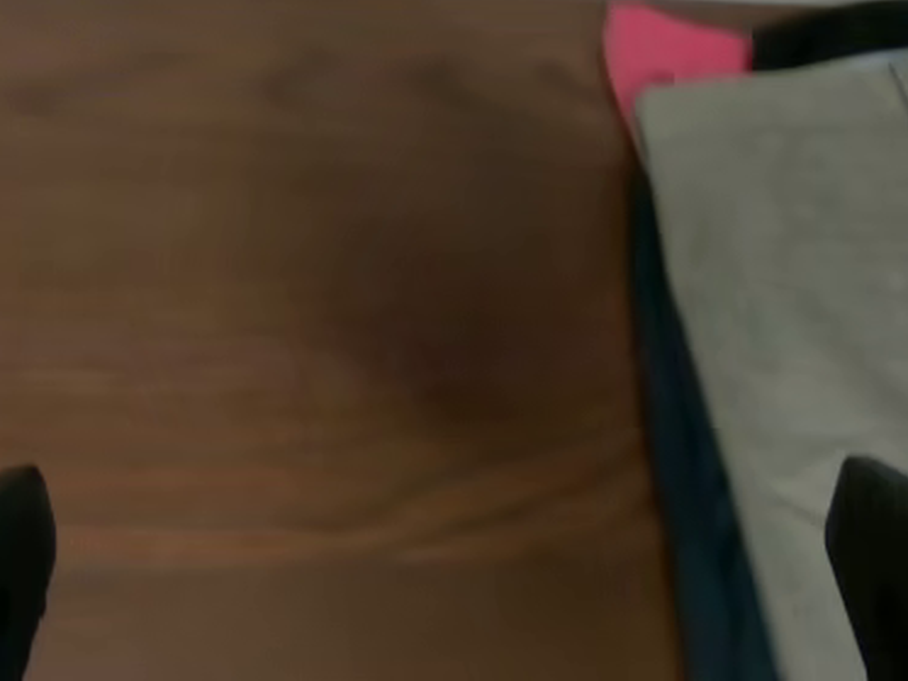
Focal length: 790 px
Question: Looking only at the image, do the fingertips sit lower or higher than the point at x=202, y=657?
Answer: Higher

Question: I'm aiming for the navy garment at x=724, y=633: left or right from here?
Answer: Right

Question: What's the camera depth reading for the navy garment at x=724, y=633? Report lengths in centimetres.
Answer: 33.0 cm

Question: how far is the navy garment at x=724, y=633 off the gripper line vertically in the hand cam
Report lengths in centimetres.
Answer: Down 21.7 cm

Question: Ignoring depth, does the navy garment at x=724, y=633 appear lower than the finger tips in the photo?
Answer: Yes

